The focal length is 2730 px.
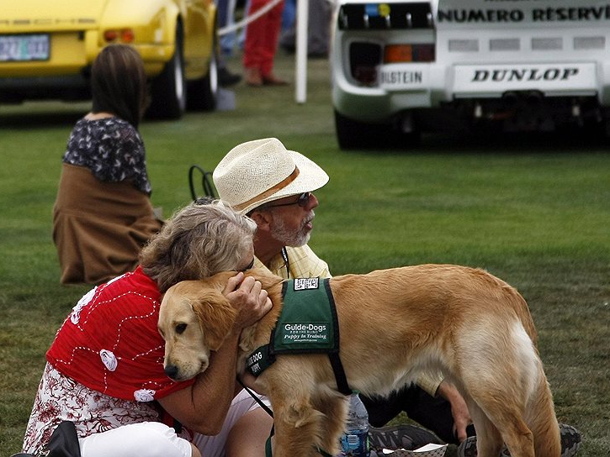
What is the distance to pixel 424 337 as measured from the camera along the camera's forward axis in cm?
701

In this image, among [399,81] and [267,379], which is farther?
[399,81]

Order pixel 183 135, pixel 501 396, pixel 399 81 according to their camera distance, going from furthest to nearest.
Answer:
1. pixel 183 135
2. pixel 399 81
3. pixel 501 396

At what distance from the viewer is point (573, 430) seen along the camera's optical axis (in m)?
7.99

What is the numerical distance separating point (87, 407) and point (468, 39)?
38.7 ft

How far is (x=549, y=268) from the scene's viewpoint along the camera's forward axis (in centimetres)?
1299

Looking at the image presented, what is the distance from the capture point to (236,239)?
6.93m

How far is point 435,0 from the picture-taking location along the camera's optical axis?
18.4m

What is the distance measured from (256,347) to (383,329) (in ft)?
1.09

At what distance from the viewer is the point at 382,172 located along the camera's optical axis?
61.6 ft

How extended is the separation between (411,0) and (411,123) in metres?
1.54

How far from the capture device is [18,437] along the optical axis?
8.71m

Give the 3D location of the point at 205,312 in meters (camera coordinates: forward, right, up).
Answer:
(6.64, -0.24, -0.21)

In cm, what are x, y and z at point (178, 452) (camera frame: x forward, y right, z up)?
(686, -32, -56)

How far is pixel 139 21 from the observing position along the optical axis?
2252 cm

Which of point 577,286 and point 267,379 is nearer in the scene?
point 267,379

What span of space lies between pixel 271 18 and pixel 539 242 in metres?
17.5

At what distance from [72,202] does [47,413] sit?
5.93 m

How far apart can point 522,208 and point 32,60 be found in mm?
7435

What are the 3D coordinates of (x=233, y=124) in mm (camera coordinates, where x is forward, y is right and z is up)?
(24528, -644, 935)

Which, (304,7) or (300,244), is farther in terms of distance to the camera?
(304,7)

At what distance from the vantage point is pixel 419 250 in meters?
13.6

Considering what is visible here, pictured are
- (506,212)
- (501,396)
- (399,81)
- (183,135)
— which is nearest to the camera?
(501,396)
